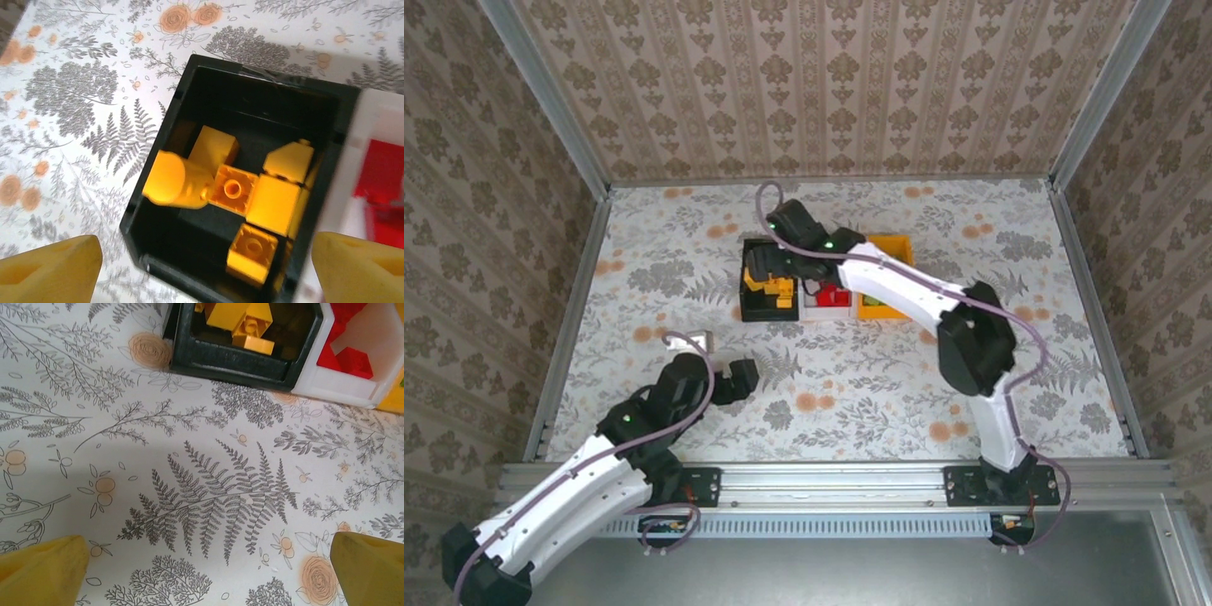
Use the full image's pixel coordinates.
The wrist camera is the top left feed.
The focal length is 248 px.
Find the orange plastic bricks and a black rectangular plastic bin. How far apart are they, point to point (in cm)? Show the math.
Orange plastic bricks: pixel (234, 188), depth ≈ 19.7 cm
Black rectangular plastic bin: pixel (252, 104), depth ≈ 21.4 cm
Difference in the image plane ≈ 7.2 cm
Depth difference = 21.4 − 19.7 = 1.7 cm
Distance = √(difference in the image plane² + depth difference²) = √(7.2² + 1.7²) = 7.4 cm
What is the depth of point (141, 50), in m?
0.30
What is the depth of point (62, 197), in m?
0.29
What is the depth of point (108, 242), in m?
0.26
